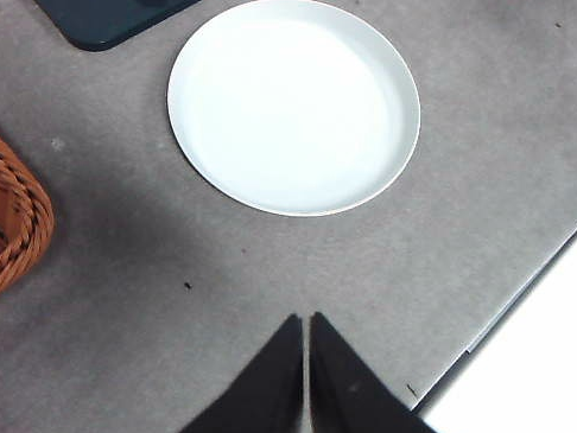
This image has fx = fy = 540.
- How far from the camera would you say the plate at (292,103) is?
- 41.4 cm.
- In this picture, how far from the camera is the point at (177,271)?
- 36.3 cm.
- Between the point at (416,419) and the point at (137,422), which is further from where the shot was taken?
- The point at (137,422).
